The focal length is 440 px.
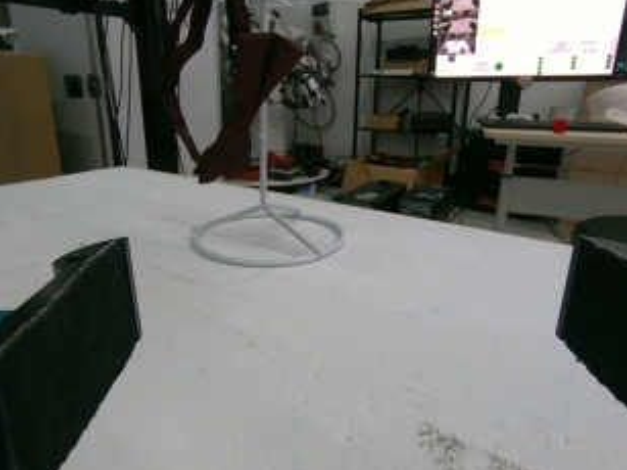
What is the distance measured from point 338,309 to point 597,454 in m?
0.15

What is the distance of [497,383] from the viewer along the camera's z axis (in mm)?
216

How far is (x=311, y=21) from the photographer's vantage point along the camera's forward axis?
11.212ft

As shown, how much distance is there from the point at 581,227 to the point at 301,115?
2.92 meters

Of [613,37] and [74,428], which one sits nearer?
[74,428]

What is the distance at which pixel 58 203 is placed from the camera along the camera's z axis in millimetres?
505

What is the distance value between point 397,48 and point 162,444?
3.45 meters

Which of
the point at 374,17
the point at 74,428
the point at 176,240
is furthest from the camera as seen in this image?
the point at 374,17

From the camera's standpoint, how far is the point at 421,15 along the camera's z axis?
2937 mm

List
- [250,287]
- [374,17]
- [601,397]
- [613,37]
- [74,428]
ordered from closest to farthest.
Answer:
[74,428], [601,397], [250,287], [613,37], [374,17]

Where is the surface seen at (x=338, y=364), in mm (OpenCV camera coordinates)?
(12, 66, 227)

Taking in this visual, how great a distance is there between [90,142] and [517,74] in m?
2.05

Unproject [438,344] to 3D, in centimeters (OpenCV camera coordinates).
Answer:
(6.9, 6.0, 24.7)

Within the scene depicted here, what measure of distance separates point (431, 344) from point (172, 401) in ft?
0.46

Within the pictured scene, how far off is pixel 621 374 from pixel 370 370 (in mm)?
155

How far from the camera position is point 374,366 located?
0.23m

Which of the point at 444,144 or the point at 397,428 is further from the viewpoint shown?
the point at 444,144

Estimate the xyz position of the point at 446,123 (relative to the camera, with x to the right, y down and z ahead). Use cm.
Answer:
(92.6, -77.8, 313.1)

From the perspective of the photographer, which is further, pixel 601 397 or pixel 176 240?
pixel 176 240

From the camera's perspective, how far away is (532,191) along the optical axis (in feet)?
5.83

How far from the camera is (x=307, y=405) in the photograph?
19.8 centimetres

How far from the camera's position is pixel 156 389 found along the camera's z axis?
0.20m

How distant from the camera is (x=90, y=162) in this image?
7.756 ft
